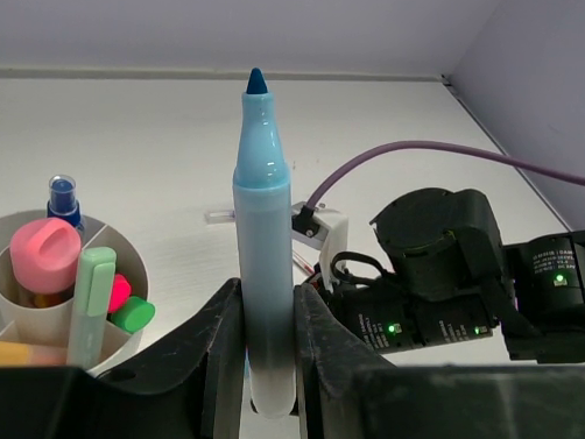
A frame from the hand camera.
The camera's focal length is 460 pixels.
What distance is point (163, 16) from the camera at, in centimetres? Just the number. 64.6
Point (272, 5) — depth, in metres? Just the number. 0.705
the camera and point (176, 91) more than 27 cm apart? Yes.
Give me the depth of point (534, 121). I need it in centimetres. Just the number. 87.6
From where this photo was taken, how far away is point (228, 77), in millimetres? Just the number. 737
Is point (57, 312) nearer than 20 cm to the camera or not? No.
